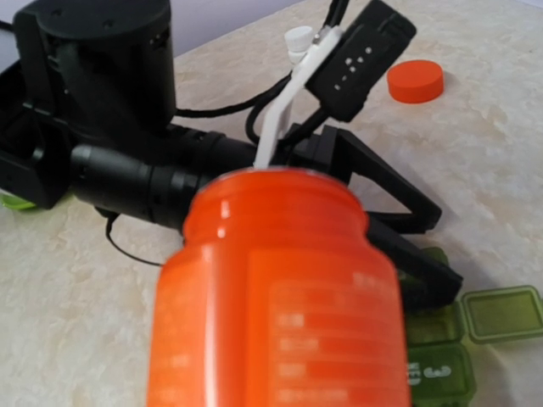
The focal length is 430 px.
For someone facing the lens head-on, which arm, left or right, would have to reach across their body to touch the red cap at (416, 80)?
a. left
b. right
b. right
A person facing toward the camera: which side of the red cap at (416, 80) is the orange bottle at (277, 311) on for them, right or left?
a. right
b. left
a. right
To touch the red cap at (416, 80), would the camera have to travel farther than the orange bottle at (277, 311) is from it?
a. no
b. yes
b. yes
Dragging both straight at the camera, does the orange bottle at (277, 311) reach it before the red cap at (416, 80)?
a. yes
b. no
a. yes
